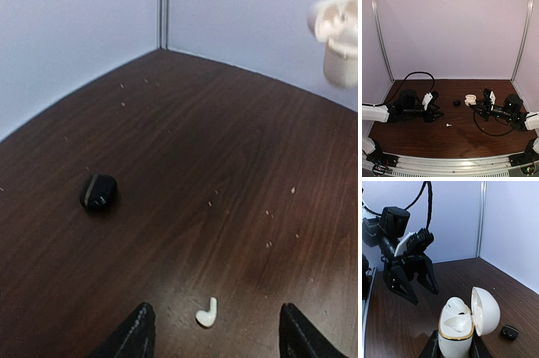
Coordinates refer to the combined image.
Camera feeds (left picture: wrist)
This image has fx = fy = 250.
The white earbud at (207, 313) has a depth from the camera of 22.5 cm.
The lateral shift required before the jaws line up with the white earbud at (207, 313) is 1.0 cm left.
